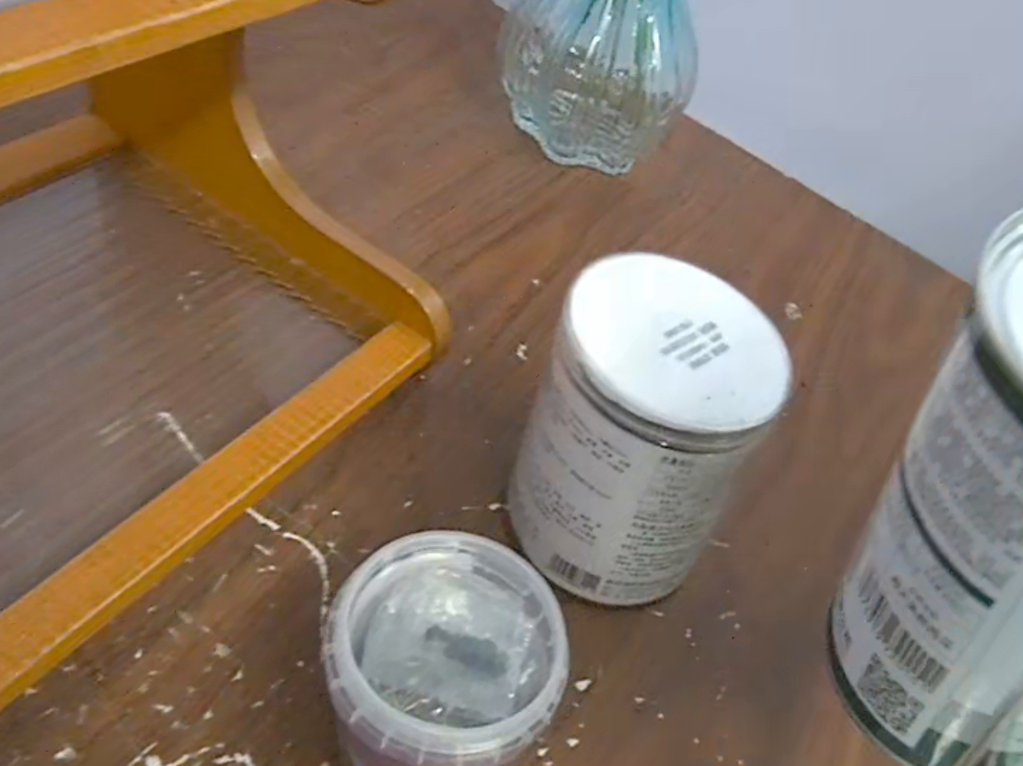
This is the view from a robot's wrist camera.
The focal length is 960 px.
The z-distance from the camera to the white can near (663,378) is 31.6cm.
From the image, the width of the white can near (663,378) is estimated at 7.2cm.
